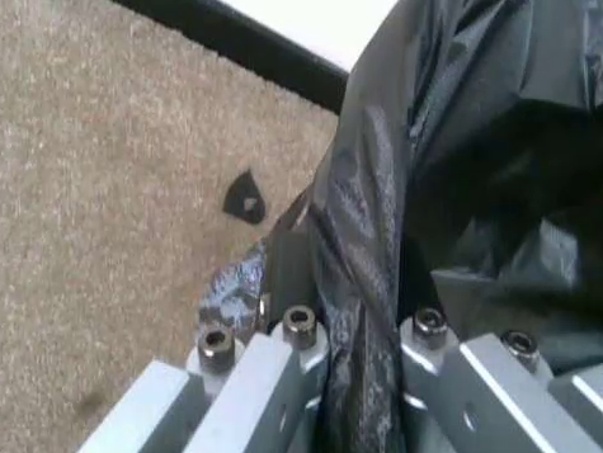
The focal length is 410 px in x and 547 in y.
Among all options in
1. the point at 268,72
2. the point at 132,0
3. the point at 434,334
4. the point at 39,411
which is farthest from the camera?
the point at 268,72

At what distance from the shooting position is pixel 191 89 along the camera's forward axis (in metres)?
0.45

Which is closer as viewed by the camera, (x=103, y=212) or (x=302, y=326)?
(x=302, y=326)

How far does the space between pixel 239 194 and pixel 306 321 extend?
1.179ft

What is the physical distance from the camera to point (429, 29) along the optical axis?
0.12 metres

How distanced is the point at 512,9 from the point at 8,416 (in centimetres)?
35.0

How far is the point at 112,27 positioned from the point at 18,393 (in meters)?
0.28

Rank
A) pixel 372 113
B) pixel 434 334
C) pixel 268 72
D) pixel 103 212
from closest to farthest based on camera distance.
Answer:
pixel 434 334 < pixel 372 113 < pixel 103 212 < pixel 268 72

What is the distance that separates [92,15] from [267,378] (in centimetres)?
44.2

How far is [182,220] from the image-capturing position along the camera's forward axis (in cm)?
40.2

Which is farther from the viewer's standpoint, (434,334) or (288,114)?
(288,114)

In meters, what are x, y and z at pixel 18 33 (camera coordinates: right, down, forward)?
(-0.262, -0.134, 0.376)

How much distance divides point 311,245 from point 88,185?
0.33 meters

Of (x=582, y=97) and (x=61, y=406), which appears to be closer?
(x=582, y=97)

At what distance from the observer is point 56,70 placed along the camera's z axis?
384 mm

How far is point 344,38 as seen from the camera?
18.79 inches

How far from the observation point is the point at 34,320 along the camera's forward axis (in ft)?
1.03

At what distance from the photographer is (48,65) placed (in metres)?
0.38

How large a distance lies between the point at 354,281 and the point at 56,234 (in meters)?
0.33

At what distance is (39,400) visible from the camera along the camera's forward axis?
11.75 inches

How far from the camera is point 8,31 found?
372 mm

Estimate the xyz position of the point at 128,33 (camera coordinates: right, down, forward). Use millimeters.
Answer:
(-183, -154, 434)

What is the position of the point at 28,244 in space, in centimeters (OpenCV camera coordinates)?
(-22.0, 1.1, 33.0)
